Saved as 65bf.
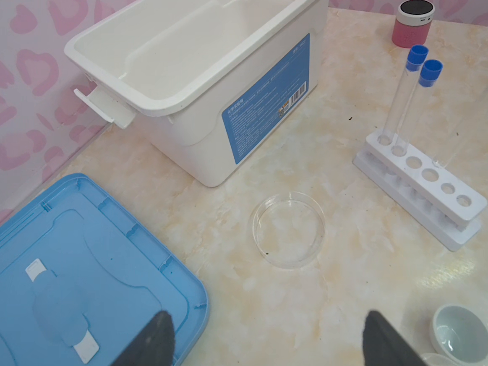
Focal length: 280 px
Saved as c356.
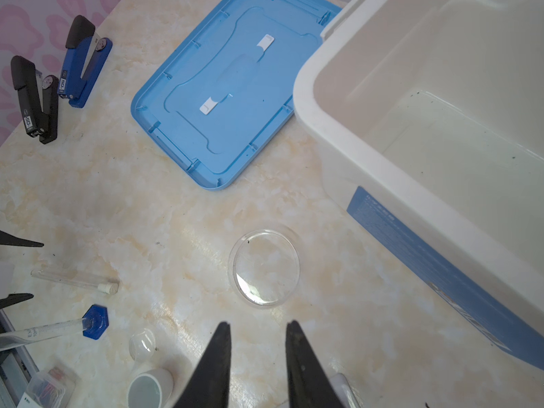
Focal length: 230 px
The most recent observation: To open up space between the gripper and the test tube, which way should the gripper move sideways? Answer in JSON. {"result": "right"}
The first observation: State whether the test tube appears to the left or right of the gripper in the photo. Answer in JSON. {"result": "right"}
